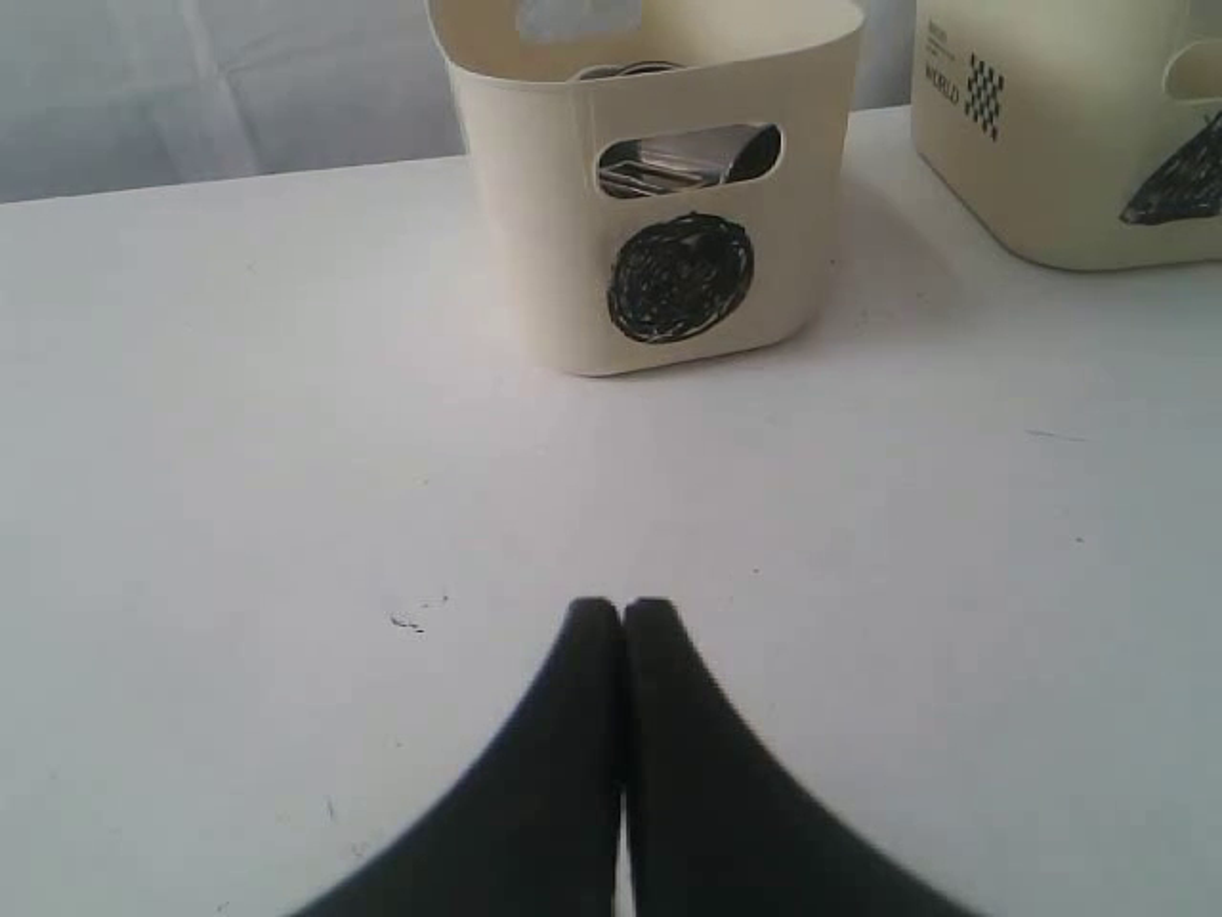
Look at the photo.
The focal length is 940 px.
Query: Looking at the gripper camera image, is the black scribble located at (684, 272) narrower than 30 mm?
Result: no
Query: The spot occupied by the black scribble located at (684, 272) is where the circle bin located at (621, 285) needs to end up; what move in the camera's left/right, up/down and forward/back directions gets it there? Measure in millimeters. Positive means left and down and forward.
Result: [-27, -6, 2]
